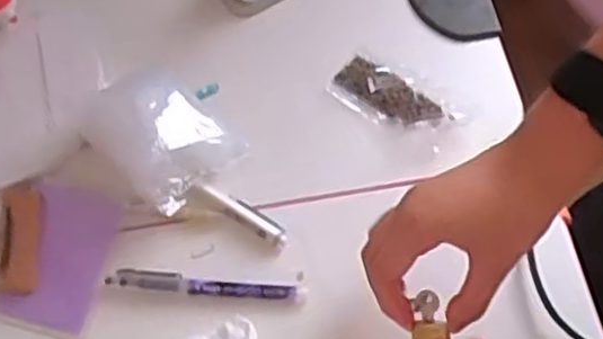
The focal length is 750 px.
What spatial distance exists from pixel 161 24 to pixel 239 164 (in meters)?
0.13

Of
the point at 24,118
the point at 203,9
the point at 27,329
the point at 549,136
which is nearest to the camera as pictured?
the point at 549,136

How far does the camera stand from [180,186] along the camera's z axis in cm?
48.6

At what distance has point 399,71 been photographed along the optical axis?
56.5cm

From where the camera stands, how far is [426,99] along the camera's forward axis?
1.815ft

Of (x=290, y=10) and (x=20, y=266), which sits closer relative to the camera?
(x=20, y=266)

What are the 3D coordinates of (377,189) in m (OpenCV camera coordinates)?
(0.052, 0.014, 0.527)

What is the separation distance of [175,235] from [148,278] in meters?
0.04

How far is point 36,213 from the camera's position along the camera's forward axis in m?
0.50

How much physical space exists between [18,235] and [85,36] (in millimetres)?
157

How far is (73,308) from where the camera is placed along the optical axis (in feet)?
1.61

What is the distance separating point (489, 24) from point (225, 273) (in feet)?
0.90

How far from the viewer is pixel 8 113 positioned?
52.3 centimetres

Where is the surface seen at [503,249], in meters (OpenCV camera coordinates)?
(0.108, 0.043, 0.409)

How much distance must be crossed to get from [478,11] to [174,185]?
0.27m

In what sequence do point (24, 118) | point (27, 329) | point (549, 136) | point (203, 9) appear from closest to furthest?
1. point (549, 136)
2. point (27, 329)
3. point (24, 118)
4. point (203, 9)

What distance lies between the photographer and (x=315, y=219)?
1.705 ft

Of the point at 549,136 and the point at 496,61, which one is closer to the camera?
the point at 549,136

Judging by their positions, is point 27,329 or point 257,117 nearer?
point 27,329

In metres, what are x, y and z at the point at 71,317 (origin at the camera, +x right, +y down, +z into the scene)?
(-0.151, 0.097, 0.487)

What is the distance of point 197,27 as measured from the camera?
572mm

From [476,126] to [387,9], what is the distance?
0.404 ft

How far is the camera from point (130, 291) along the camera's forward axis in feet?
1.59
